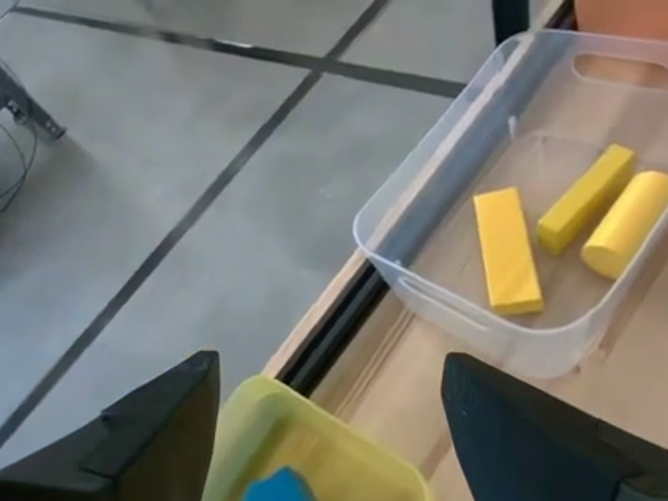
**To put the yellow block at x=506, y=253 dead centre, is aiming the camera a bit more to the right the correct fix?
A: no
B: yes**
B

**Is a right pan the correct fix for the yellow block at x=506, y=253 being off-centre?
A: yes
B: no**
A

